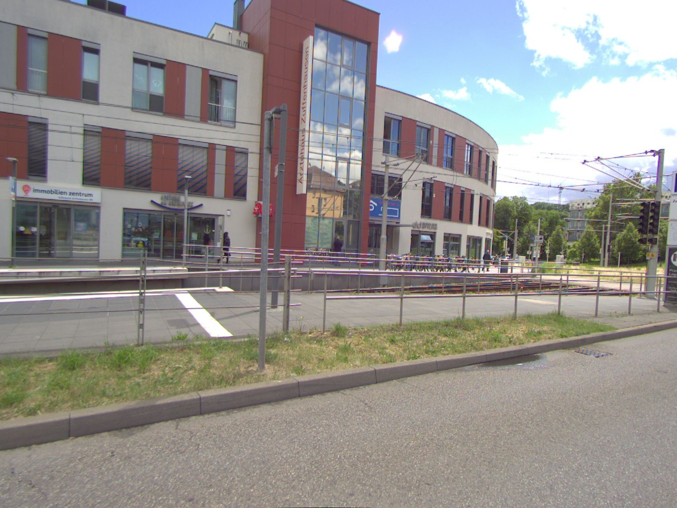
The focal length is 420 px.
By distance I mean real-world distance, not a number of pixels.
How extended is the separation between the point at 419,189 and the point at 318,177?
369 inches

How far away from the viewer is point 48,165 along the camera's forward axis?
20049 mm

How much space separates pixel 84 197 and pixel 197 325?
18.5m

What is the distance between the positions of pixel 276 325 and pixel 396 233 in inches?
1009

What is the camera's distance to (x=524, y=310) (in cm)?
896

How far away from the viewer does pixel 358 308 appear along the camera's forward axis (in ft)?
27.3

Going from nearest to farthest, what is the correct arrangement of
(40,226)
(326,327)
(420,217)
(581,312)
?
(326,327) < (581,312) < (40,226) < (420,217)

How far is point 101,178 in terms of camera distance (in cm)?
2120

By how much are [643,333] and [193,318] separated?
8391 millimetres

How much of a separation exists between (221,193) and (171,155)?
11.0ft

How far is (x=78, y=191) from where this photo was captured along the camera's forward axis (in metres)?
20.6

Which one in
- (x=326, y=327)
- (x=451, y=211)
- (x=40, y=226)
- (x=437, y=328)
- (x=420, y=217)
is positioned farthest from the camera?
(x=451, y=211)

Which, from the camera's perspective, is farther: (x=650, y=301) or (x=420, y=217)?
(x=420, y=217)

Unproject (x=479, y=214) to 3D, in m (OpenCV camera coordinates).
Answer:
(13.48, -3.64, 40.38)

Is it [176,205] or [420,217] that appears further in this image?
[420,217]

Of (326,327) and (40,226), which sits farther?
(40,226)

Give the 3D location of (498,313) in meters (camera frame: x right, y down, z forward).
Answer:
(3.21, 1.16, 8.48)

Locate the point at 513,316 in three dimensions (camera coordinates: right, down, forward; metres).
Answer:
(3.47, 1.19, 8.37)

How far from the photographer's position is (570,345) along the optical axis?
7013mm

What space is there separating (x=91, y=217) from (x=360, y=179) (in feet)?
53.3

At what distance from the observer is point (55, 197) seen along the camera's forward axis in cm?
2027

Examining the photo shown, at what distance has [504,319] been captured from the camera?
8.05 metres

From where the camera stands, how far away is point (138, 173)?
22086mm
